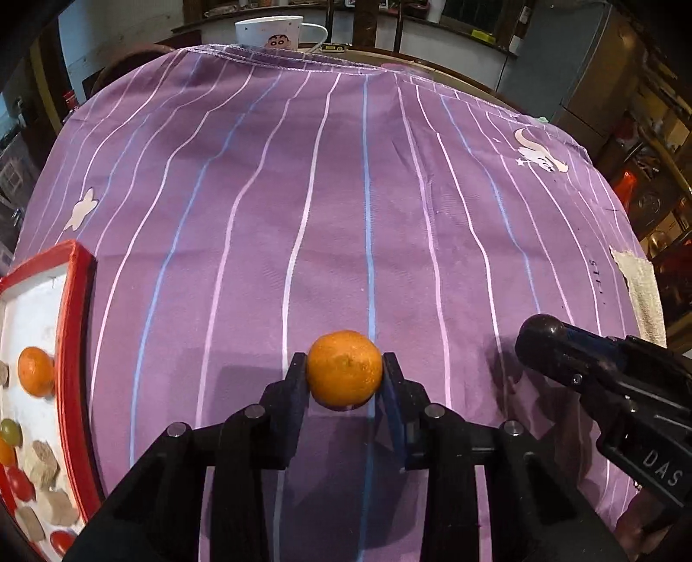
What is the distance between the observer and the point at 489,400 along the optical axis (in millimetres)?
129

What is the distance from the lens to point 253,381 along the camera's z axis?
0.123m

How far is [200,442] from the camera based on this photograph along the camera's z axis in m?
0.066

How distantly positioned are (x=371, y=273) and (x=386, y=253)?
0.73 inches

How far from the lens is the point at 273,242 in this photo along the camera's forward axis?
0.157 m

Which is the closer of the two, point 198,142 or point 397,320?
point 397,320

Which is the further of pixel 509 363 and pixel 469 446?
pixel 509 363

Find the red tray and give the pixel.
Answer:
(75,302)

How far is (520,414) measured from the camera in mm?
126

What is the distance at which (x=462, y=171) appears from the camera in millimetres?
216

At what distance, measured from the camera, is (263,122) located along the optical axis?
8.71 inches

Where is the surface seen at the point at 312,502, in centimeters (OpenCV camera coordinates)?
(-1.6, 10.3, 9.9)

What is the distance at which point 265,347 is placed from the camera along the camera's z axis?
131 millimetres

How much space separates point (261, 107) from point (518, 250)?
29.9 centimetres

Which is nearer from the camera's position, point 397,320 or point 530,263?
point 397,320

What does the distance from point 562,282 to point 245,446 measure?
0.250m

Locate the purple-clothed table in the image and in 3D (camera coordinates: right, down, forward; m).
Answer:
[346,207], at (0.001, -0.057, 0.177)

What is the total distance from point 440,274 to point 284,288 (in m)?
0.097

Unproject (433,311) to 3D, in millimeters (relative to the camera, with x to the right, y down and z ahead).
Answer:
(52, 12, 151)
